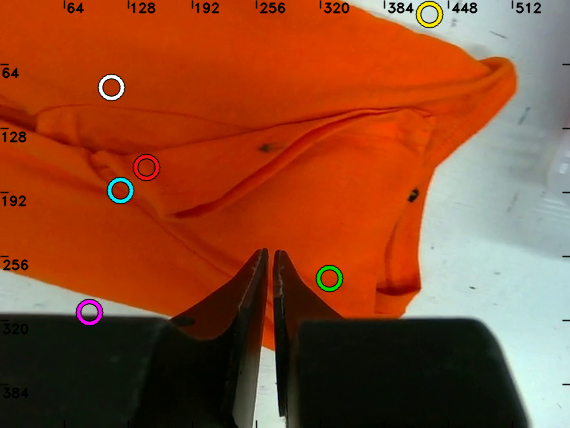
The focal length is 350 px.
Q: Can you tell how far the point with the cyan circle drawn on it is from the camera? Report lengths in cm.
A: about 19.9 cm
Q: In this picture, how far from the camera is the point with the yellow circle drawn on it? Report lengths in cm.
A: about 20.0 cm
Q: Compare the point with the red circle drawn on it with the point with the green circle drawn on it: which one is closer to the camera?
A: the point with the red circle drawn on it
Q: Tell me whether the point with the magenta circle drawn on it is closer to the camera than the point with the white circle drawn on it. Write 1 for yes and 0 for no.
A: 0
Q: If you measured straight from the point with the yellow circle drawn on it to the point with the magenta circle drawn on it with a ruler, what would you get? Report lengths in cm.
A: about 27.9 cm
